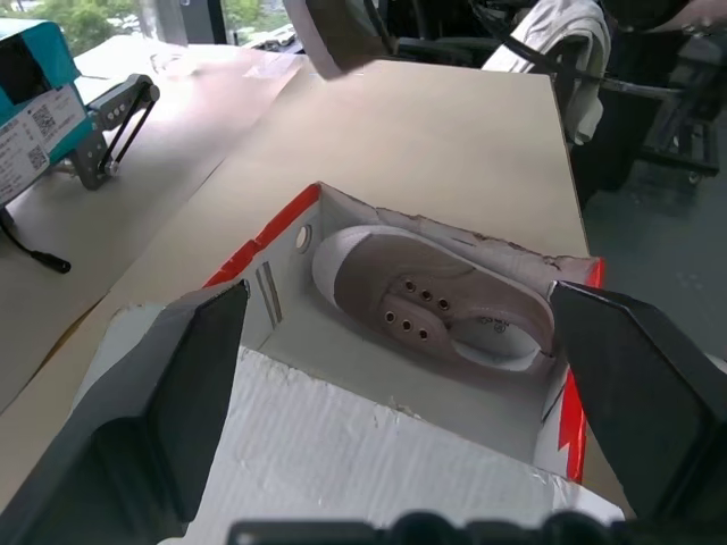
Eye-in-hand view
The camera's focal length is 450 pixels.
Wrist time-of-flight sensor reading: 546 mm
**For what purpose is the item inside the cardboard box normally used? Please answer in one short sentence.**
It is normally worn on the foot to protect it while walking.

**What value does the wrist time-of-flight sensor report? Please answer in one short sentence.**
The wrist time-of-flight sensor reports 546 mm.

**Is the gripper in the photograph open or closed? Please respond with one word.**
Open

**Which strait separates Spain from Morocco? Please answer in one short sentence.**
The Strait of Gibraltar separates Spain from Morocco.

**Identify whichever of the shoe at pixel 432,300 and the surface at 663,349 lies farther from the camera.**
the shoe at pixel 432,300

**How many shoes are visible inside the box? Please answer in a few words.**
One shoe.

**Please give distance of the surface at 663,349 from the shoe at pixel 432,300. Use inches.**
8 inches

